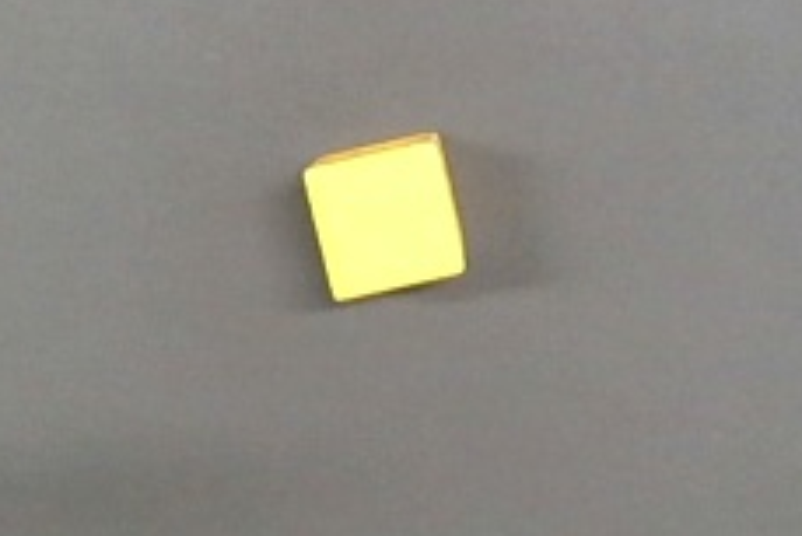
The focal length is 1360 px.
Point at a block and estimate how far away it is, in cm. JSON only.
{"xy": [383, 204], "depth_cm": 48.7}
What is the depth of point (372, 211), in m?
0.487
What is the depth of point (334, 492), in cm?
56.0
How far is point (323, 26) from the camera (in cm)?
53.2
